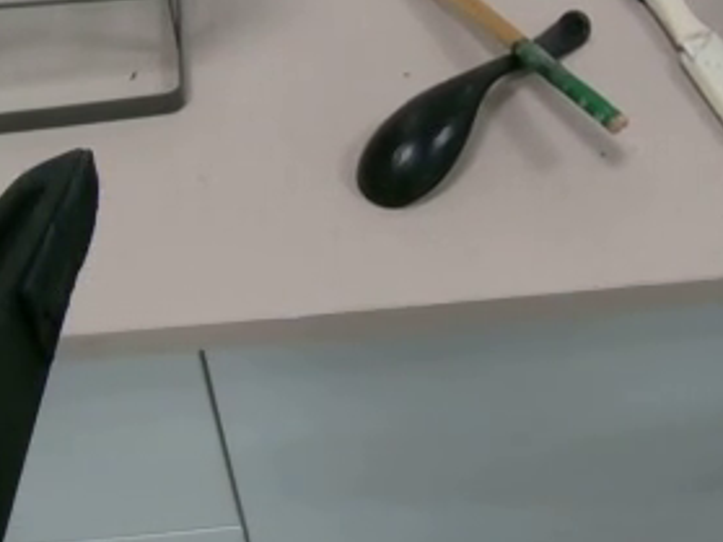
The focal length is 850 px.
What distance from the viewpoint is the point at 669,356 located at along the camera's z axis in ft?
1.276

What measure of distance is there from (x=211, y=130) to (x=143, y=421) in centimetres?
13.4

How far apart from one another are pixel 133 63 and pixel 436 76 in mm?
150

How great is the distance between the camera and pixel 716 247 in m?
0.337

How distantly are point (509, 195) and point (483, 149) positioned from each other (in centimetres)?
3.1

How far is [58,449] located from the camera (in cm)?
39.6

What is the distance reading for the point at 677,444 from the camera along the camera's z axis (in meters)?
0.471

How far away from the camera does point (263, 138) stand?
37.9 cm

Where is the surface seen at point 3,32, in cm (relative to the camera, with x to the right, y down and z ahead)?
(-18.8, -12.5, 43.3)

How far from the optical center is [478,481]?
1.561ft

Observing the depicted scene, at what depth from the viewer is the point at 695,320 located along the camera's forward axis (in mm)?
365

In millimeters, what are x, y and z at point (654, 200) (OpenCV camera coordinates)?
(123, -30, 353)

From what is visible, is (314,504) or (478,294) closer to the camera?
(478,294)

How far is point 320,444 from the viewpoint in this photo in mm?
415

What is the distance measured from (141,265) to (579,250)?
0.567 ft

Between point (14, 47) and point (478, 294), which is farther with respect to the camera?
point (14, 47)

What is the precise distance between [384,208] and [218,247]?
0.229 feet

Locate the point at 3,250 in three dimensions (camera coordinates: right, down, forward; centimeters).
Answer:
(-4.3, -0.3, 10.2)

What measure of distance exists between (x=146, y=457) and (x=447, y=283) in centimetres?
18.2

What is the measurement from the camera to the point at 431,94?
358 millimetres

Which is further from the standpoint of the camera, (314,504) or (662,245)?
(314,504)
